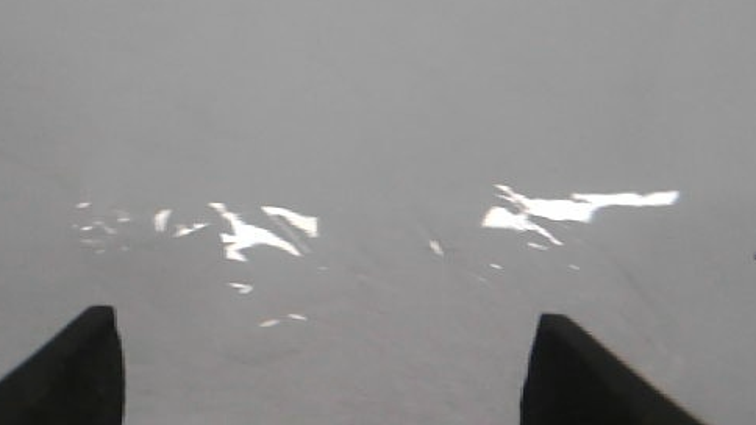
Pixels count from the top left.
How far does the whiteboard at pixel (331, 36) sit to either side of the jaws?
Answer: right: 0.3 centimeters
Robot self-check: advance 30 centimeters in gripper direction; still short of the whiteboard at pixel (331, 36)? True or false?
Answer: false
Would you say the end effector should go up or down, in its camera view, to point directly at the whiteboard at pixel (331, 36)?
Answer: up
